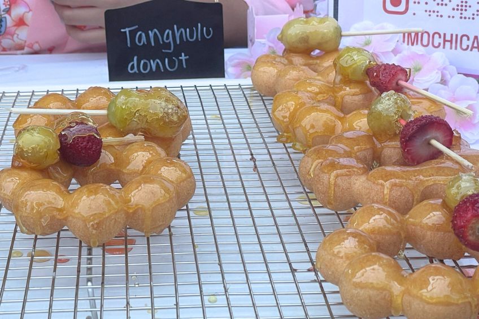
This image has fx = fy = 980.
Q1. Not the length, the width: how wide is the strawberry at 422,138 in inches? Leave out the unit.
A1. 1.0

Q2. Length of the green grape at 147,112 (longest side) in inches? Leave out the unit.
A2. 1.6

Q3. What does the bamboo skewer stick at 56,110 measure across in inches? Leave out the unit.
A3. 0.1

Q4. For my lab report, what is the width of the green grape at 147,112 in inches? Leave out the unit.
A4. 0.9

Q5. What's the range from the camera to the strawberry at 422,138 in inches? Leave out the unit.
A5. 18.1

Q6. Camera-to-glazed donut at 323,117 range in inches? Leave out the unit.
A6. 20.1

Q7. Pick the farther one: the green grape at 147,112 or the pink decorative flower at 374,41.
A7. pink decorative flower

